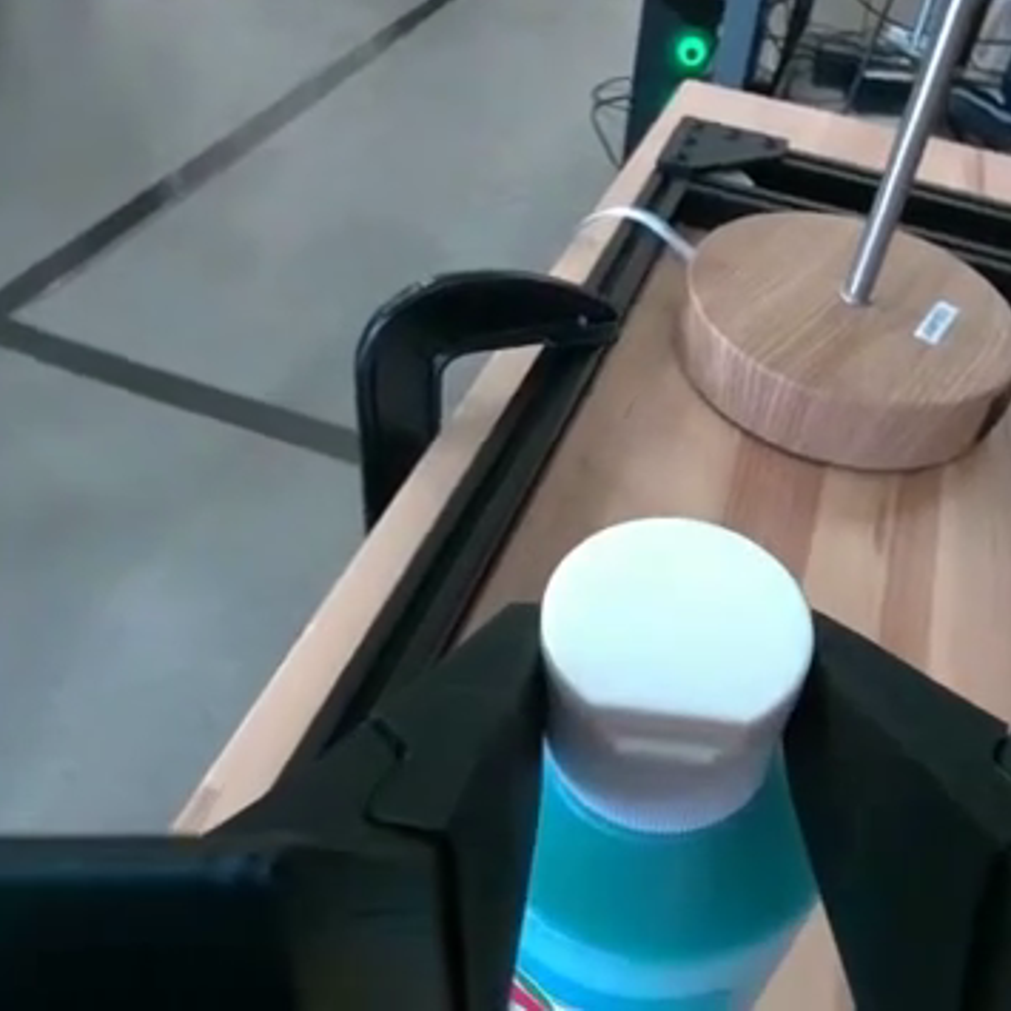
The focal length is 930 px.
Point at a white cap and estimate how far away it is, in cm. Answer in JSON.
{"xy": [676, 616], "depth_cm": 9.4}
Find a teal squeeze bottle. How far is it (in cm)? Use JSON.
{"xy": [670, 887], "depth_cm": 10.0}
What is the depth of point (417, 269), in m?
1.938
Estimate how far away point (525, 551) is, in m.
0.309
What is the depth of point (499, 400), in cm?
34.1
